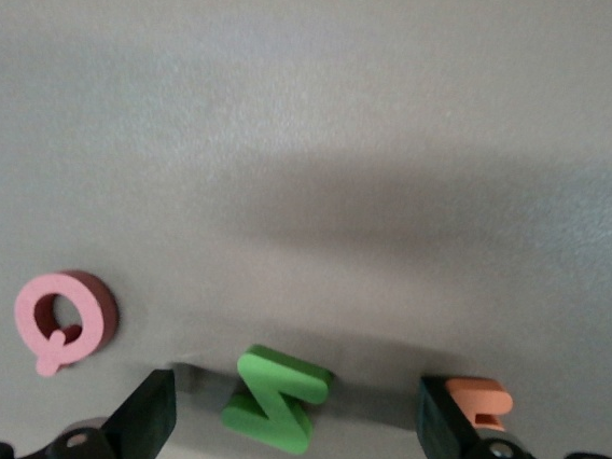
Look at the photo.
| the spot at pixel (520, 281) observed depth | 12.8 centimetres |
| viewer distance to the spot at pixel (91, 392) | 15.5 centimetres |
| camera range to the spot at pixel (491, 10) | 11.8 centimetres |
